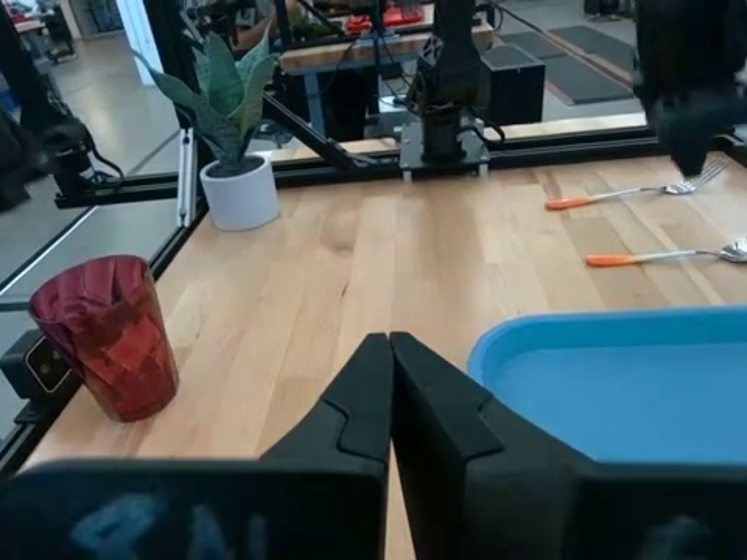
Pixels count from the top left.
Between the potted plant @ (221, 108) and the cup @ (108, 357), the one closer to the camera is the cup.
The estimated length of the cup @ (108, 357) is 13.4 cm.
